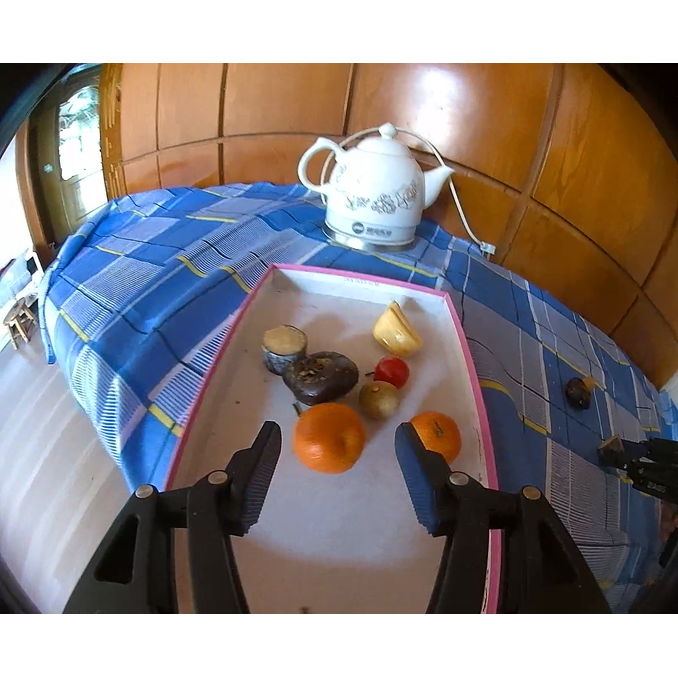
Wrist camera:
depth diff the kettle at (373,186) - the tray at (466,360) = 3.8 inches.
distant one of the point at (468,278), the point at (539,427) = The point at (468,278).
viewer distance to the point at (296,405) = 7.1 inches.
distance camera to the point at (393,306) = 8.6 inches.
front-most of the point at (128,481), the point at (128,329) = The point at (128,481).
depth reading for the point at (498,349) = 10.0 inches.
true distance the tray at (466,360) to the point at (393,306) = 3.1 inches.
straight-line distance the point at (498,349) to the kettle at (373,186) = 10.2 inches.
